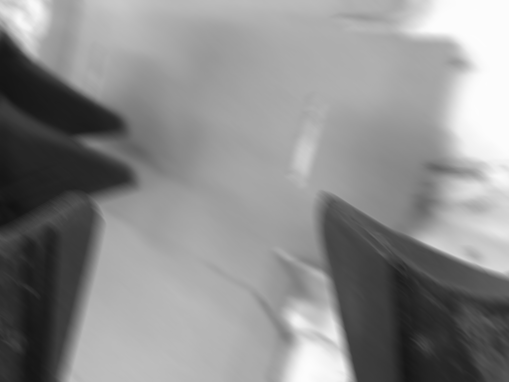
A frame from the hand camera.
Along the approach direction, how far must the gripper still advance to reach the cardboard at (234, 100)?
about 11.4 cm

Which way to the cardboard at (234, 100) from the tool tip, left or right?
right

